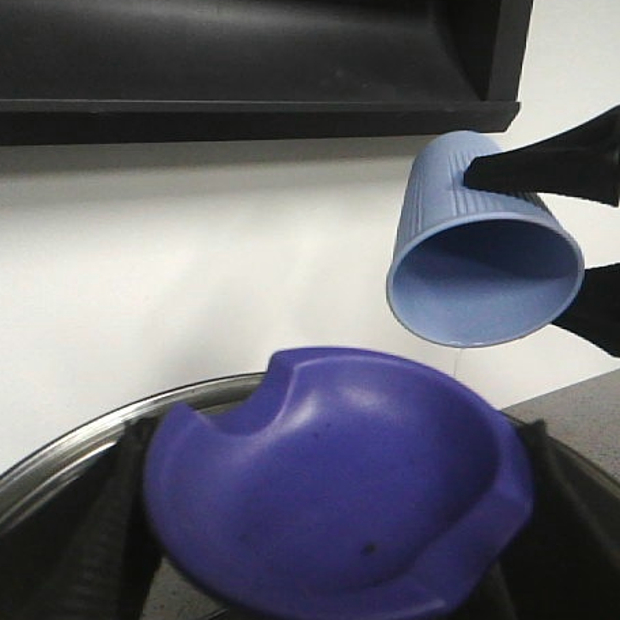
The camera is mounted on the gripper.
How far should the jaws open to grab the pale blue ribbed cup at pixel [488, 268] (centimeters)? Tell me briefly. I'd estimate 8.3 cm.
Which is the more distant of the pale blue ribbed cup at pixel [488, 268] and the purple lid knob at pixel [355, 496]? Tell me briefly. The pale blue ribbed cup, it's more distant.
